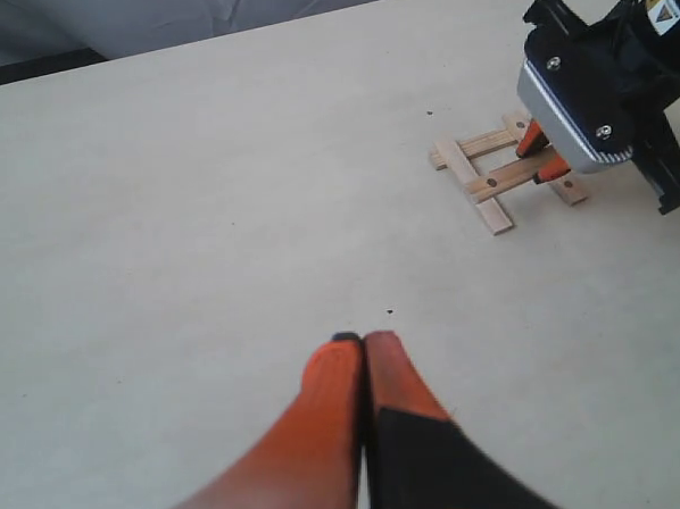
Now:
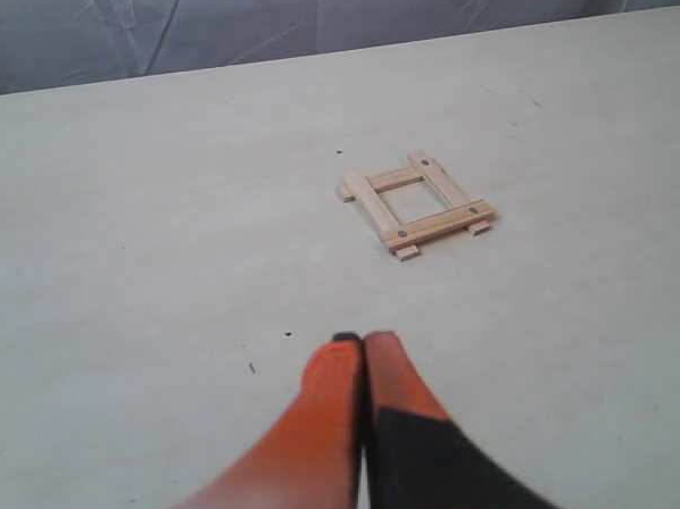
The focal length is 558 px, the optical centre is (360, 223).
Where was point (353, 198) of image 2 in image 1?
[445, 166]
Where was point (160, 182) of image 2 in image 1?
[259, 153]
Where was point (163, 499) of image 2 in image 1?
hidden
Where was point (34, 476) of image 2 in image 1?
[180, 440]
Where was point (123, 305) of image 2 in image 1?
[237, 280]
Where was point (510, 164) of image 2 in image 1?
hidden
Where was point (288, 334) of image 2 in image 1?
[388, 311]
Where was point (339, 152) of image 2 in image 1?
[430, 114]
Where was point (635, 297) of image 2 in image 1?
out of view
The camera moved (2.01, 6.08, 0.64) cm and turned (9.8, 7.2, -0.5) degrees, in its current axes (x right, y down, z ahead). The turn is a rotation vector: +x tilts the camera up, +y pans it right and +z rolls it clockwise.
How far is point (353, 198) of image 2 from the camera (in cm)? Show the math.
Same point in image 1: (445, 166)
Lens distortion: small
Corrected for the turn = (445, 166) rotated by (-9.8, -7.2, 0.5) degrees = (374, 262)
Shift in y = 262 - 198 = 64 px
Pixels from centre = 262 - 223 = 39 px
Depth = (focal length * move down - pixels from centre * move ahead) / shift = (558 * 6.08 - 39 * 0.64) / 64 = (3392.64 - 24.96) / 64 = 3367.68 / 64 = 52.6 cm
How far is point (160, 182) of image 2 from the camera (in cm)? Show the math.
Same point in image 1: (259, 153)
Lens distortion: small
Corrected for the turn = (259, 153) rotated by (-9.8, -7.2, 0.5) degrees = (186, 247)
Shift in y = 247 - 182 = 65 px
Pixels from centre = 247 - 223 = 24 px
Depth = (focal length * move down - pixels from centre * move ahead) / shift = (558 * 6.08 - 24 * 0.64) / 65 = (3392.64 - 15.36) / 65 = 3377.28 / 65 = 52.0 cm
